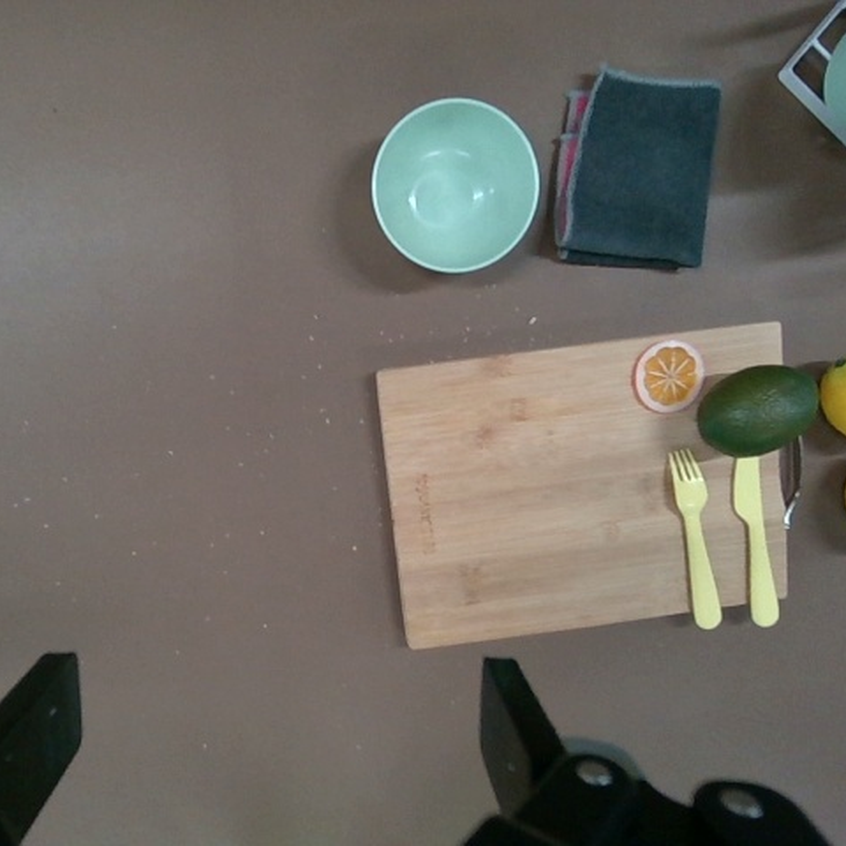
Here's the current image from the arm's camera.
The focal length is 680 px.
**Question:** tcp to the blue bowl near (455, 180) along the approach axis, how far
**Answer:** 15.1 in

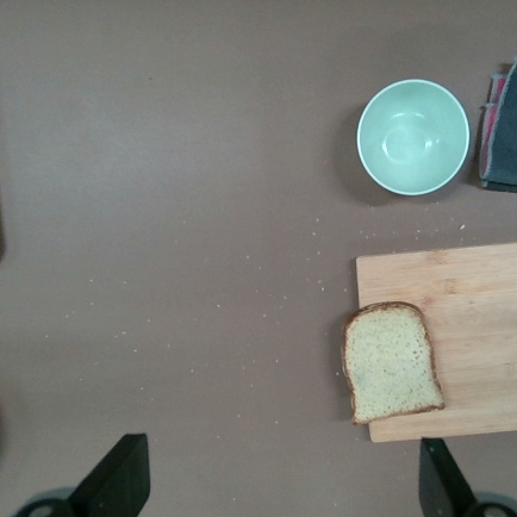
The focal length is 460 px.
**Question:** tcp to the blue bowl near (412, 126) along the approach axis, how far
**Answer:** 15.2 in

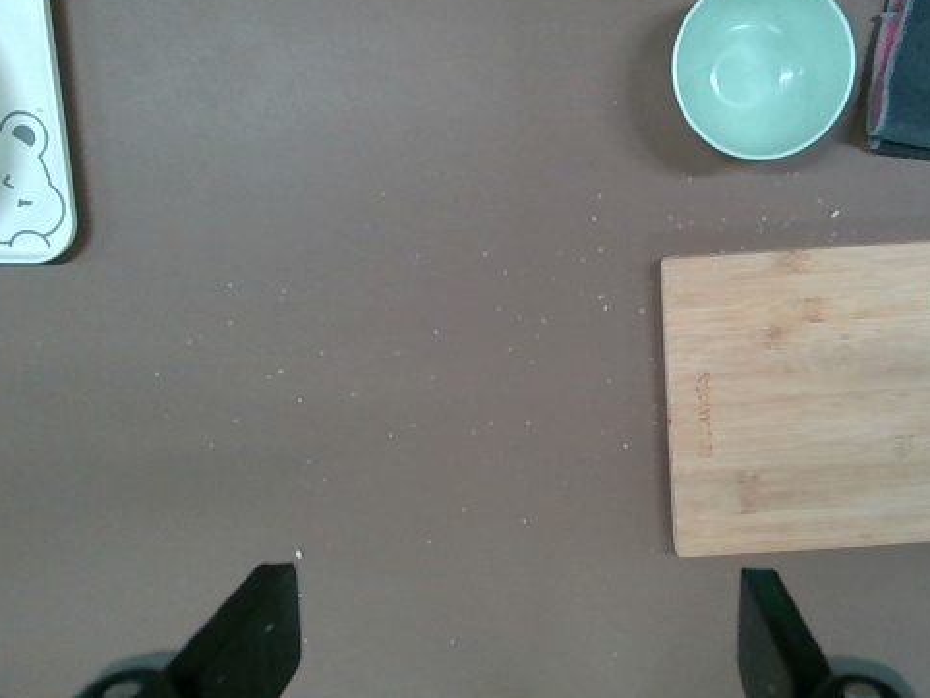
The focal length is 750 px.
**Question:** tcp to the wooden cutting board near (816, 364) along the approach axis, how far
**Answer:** 15.7 in

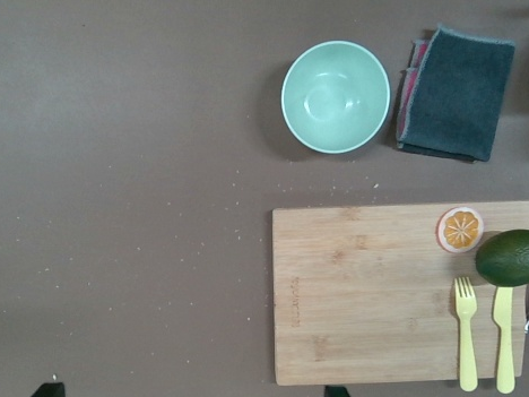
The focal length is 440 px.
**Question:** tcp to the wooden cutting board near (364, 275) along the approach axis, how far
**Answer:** 15.4 in

